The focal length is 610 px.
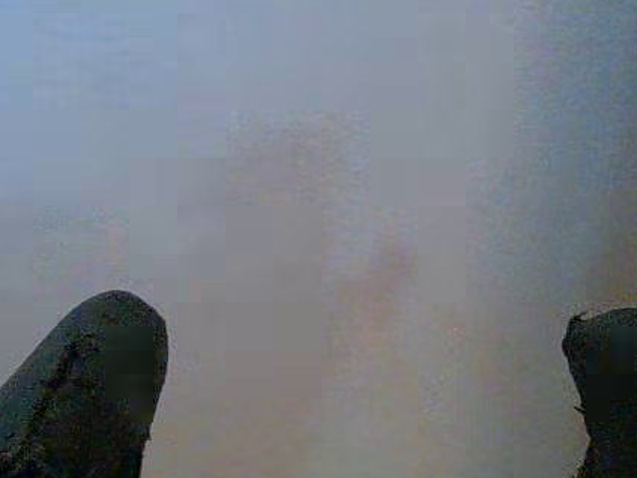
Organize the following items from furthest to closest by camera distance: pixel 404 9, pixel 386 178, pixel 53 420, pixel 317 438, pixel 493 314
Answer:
pixel 317 438 → pixel 493 314 → pixel 386 178 → pixel 404 9 → pixel 53 420

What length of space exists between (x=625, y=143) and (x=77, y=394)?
25.4cm

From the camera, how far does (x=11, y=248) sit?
0.948 ft

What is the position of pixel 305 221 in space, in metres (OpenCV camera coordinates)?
(-0.006, -0.008, 0.283)

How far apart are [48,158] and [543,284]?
0.242 m

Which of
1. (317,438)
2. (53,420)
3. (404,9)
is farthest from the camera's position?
(317,438)

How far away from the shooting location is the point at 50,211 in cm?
27.5

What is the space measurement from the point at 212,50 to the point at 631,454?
0.636 ft

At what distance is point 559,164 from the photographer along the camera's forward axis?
0.266m

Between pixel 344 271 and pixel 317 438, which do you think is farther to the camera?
pixel 317 438

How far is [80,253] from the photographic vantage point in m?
0.292

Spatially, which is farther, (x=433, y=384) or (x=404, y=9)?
(x=433, y=384)

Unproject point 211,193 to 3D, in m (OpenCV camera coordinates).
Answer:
(-0.047, -0.020, 0.270)

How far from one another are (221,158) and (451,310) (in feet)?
0.488

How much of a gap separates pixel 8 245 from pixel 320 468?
261 mm

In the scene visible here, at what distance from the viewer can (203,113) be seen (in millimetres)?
244

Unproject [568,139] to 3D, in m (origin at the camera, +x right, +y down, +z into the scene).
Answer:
(0.105, -0.042, 0.258)

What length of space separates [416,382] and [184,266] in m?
0.161

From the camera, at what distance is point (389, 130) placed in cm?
25.2

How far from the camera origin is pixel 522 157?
0.860 feet

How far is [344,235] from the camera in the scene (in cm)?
28.9

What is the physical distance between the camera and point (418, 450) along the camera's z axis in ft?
1.367

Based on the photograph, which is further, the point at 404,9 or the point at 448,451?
the point at 448,451
